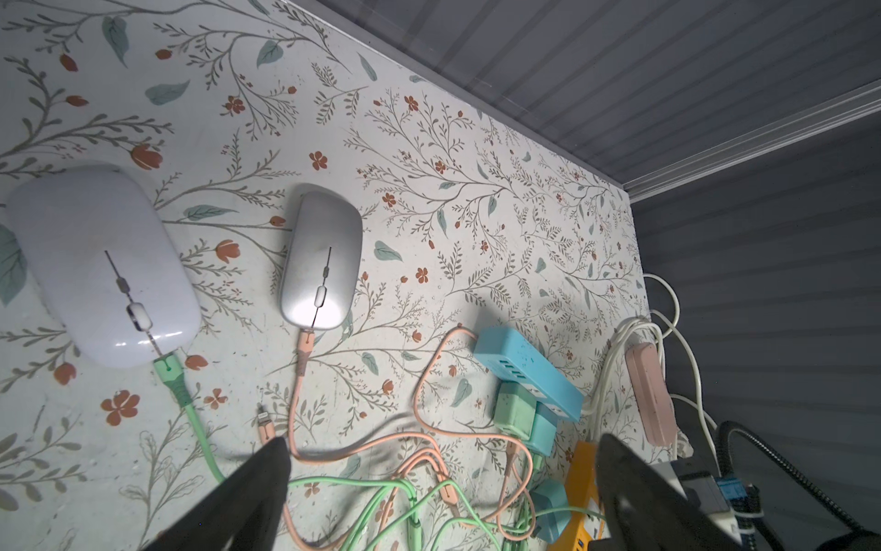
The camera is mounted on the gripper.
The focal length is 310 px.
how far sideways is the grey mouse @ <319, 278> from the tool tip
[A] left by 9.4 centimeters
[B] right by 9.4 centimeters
[A]
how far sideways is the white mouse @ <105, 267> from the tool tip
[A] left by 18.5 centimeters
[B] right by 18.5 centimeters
[A]
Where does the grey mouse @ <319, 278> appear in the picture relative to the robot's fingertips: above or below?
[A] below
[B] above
[B]
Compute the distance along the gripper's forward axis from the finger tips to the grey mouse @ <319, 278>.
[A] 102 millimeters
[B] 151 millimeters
[B]
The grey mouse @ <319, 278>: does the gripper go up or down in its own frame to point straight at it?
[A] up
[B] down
[B]
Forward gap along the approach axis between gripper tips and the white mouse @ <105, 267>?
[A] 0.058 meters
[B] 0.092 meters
[B]
